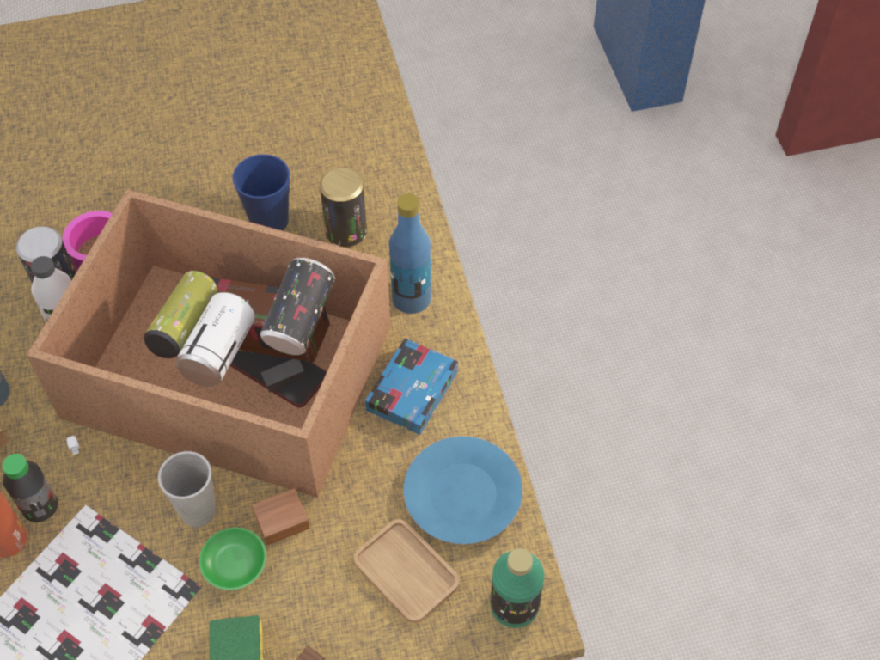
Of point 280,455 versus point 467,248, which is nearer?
point 280,455

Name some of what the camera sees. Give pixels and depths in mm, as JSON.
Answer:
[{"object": "can", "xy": [297, 306], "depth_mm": 1710}, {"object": "plug", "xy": [73, 445], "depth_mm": 1779}]

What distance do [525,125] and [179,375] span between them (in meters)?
1.775

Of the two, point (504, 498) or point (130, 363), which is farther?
point (130, 363)

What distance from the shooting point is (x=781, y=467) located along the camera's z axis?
2830 mm

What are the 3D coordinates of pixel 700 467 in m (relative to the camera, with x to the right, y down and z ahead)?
(0.585, 0.309, 2.830)

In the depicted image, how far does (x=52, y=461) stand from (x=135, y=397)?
0.662ft

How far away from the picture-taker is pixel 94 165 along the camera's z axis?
2080 mm

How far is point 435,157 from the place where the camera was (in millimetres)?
3338

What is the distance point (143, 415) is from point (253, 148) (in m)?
0.579

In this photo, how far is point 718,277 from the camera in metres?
3.120

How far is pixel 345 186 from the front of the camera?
6.219ft

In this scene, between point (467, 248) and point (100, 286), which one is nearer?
point (100, 286)

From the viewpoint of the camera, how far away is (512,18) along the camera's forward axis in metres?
3.628

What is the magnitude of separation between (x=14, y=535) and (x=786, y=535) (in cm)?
170.6

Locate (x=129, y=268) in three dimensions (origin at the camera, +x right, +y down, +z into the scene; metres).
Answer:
(-0.464, -0.092, 1.882)

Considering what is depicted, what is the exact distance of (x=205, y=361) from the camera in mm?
1675

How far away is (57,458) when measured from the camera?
178.0 centimetres
